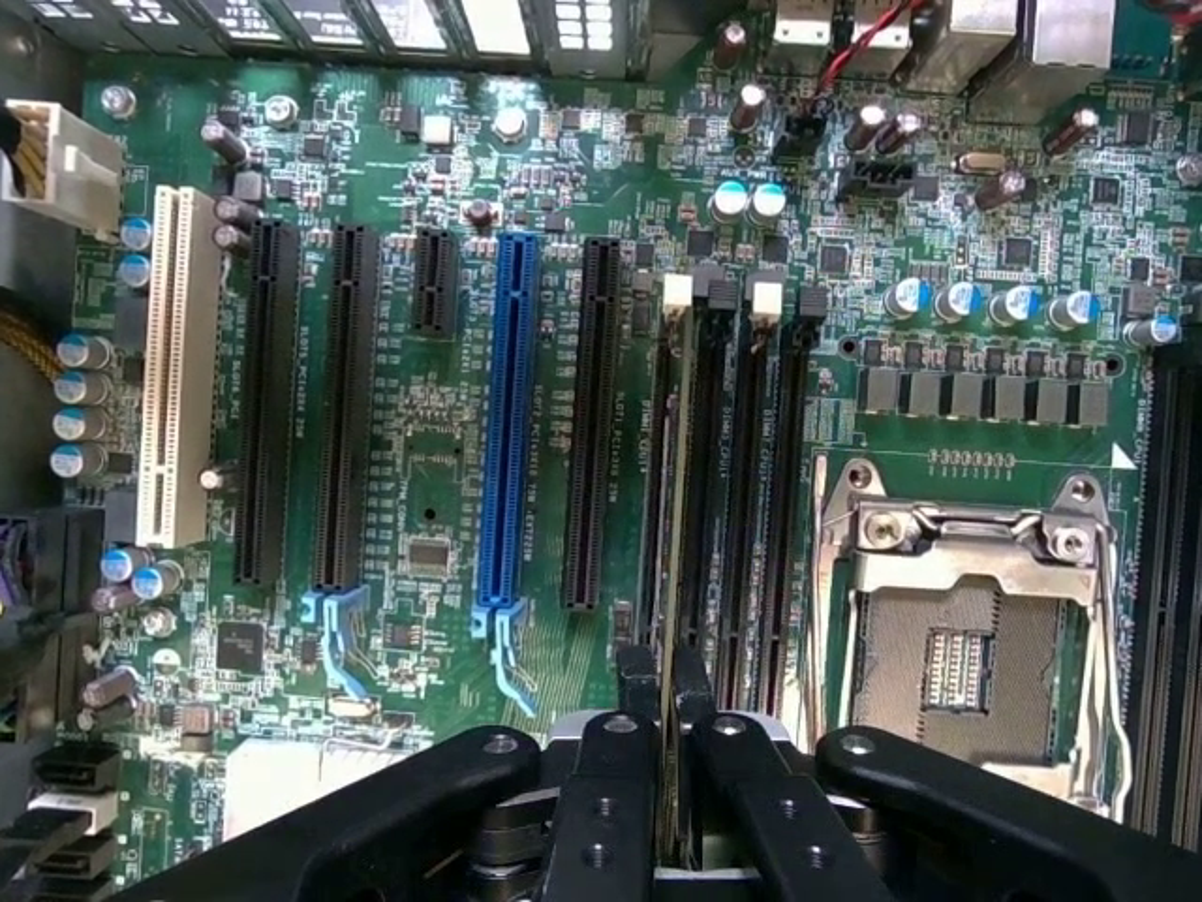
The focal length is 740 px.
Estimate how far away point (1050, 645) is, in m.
0.18
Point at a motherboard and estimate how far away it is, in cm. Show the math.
Position in the image: (474, 386)
Edge pixels: (60, 474), (1151, 401)
Size in pixels = √((1151 - 60)² + (474 - 401)²) = 1093 px
Physical size ≈ 27.1 cm
Depth = focal length · physical size / size in pixels = 740 · 27.1 / 1093 = 18.3 cm
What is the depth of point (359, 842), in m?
0.08
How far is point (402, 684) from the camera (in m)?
0.19
